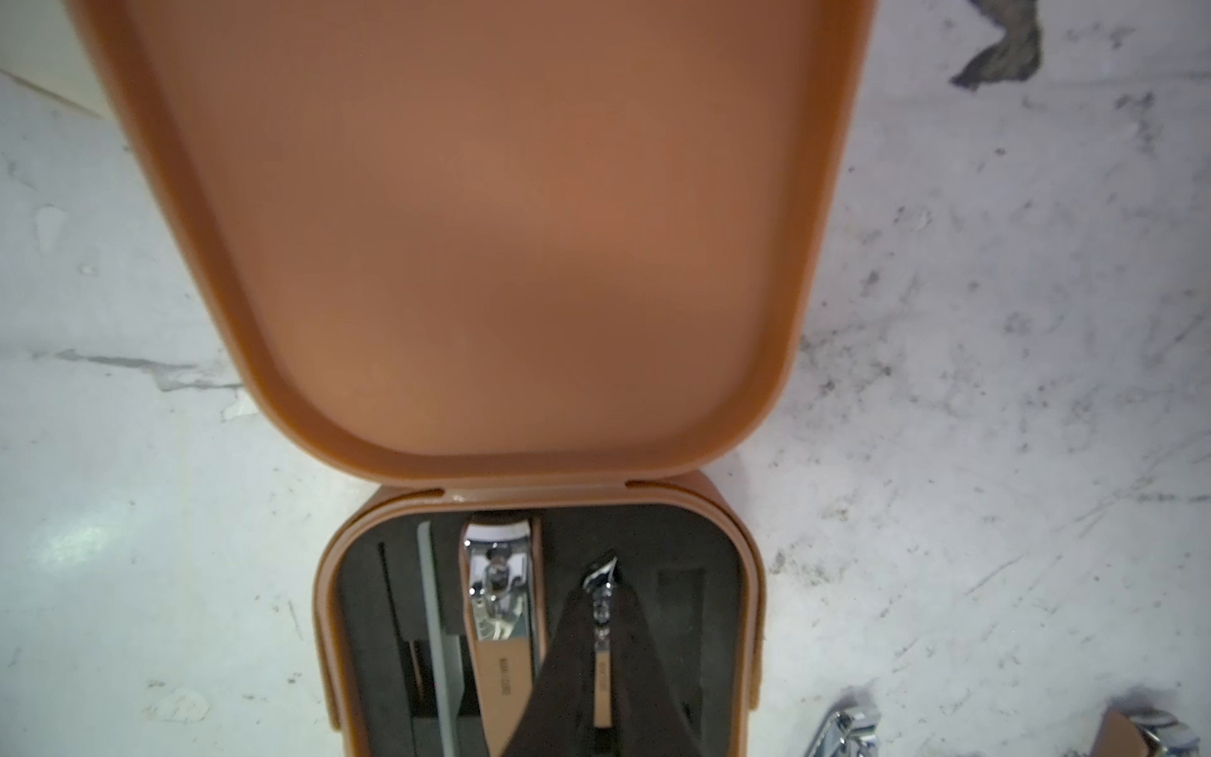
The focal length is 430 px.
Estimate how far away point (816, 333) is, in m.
0.112
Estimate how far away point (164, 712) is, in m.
0.129
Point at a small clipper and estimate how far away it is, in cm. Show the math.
Location: (498, 545)
Edge pixels: (469, 640), (540, 633)
Span in the image = sqrt((540 - 469)^2 + (640 - 633)^2) = 71 px
True span ≈ 1.7 cm
Depth = focal length * true span / span in the image = 430 * 1.7 / 71 = 10.3 cm
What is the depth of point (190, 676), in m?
0.126
